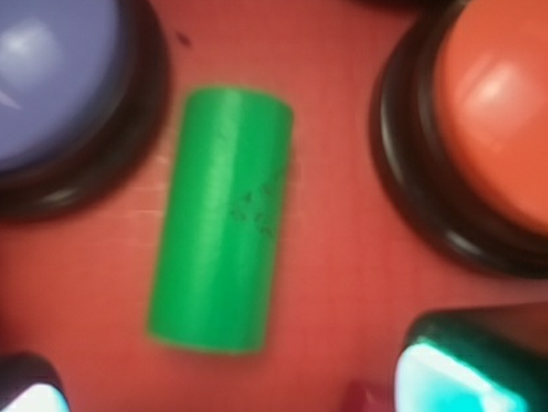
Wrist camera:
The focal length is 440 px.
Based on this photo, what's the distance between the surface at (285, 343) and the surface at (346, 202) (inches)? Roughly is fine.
2 in

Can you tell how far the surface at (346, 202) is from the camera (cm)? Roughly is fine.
13 cm

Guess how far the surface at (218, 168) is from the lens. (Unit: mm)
104 mm

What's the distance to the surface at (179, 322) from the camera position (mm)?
96 mm

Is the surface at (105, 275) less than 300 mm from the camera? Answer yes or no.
Yes

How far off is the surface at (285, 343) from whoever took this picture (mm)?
123 mm

